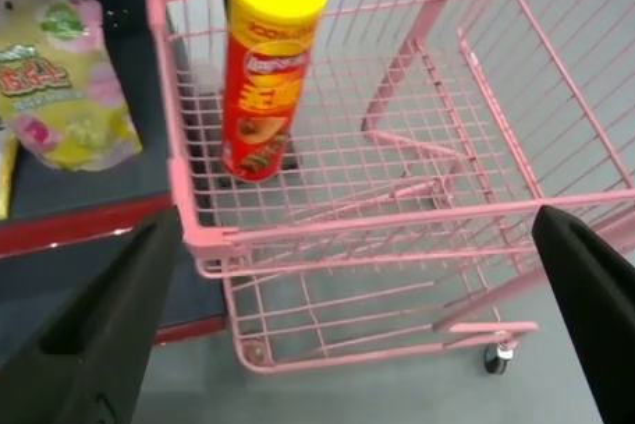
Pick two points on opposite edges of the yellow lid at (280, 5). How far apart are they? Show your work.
True size ~ 5.6 cm
Edge pixels: (241, 5), (325, 5)
Size in pixels = 325 - 241 = 84 px
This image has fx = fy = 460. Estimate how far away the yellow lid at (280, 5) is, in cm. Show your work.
Distance = focal length * true size / size in pixels = 460 * 5.6 / 84 = 30.7 cm
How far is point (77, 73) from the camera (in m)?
0.474
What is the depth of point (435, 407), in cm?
99.2
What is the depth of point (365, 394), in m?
0.991
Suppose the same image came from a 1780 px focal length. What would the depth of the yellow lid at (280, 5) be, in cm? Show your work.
Distance = focal length * true size / size in pixels = 1780 * 5.6 / 84 = 118.7 cm
